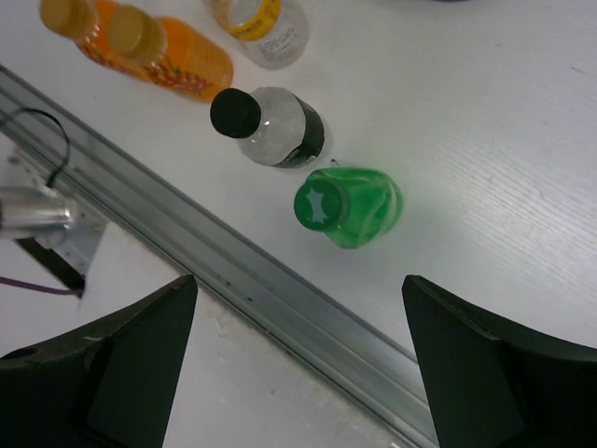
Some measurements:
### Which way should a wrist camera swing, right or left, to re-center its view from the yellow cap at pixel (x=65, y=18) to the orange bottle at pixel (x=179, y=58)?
right

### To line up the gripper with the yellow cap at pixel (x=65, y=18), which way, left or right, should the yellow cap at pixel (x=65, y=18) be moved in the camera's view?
right

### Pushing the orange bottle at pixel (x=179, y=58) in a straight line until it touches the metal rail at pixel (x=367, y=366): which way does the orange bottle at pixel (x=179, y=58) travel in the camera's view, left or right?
right

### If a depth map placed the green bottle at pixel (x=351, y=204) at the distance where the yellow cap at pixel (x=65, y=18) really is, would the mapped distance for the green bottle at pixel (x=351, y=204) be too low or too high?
too high

